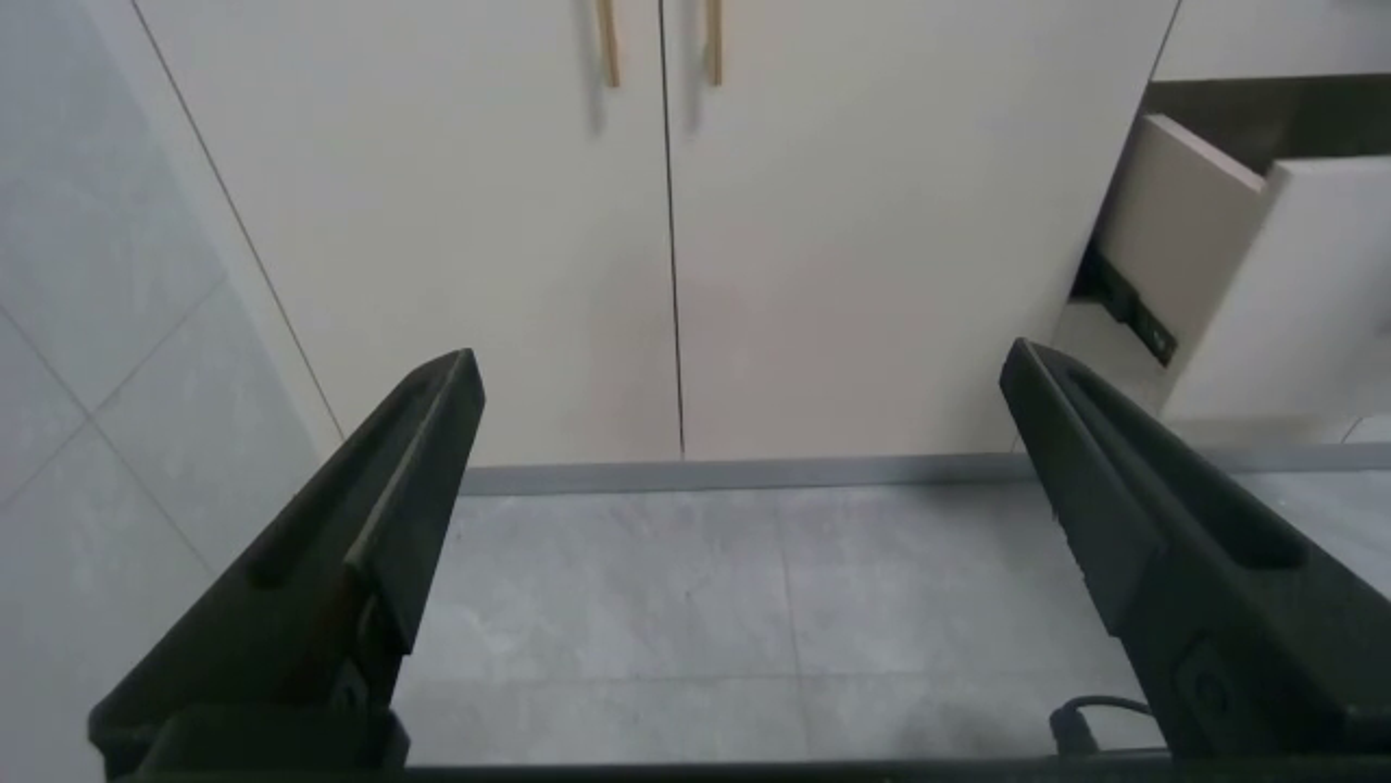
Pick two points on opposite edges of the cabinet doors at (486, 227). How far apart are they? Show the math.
True size ≈ 40.3 cm
Edge pixels: (245, 235), (669, 221)
Apparent size = √((669 - 245)² + (235 - 221)²) = 424 px
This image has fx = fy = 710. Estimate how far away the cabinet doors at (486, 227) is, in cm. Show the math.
Depth = focal length × true size / apparent size = 710 × 40.3 / 424 = 67.5 cm
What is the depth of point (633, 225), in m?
0.685
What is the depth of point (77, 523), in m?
0.506
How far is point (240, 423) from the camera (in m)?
0.702
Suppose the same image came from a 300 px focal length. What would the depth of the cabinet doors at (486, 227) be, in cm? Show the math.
Depth = focal length × true size / apparent size = 300 × 40.3 / 424 = 28.5 cm
